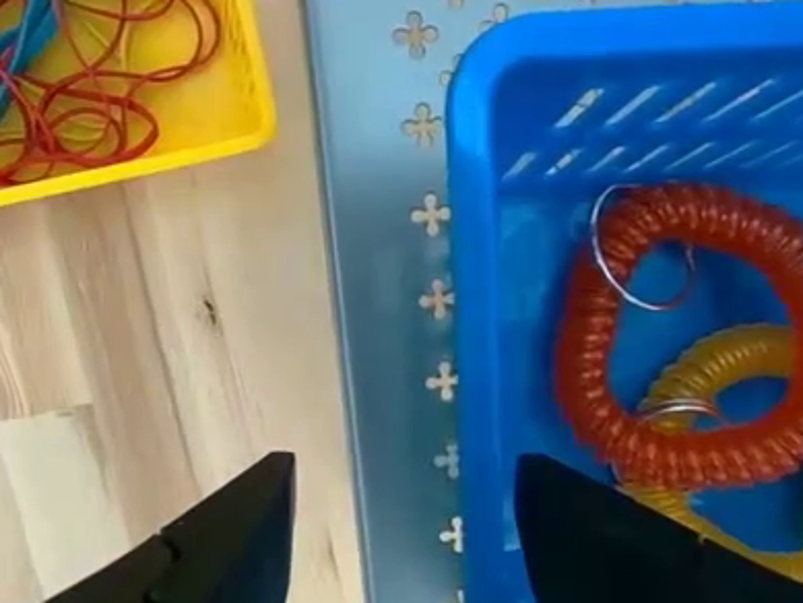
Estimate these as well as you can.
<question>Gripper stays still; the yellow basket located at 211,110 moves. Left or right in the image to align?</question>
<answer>Right.</answer>
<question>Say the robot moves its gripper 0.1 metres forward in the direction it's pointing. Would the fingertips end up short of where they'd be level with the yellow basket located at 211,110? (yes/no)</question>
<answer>Yes.</answer>
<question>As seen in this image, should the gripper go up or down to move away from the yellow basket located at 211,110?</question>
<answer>Down.</answer>
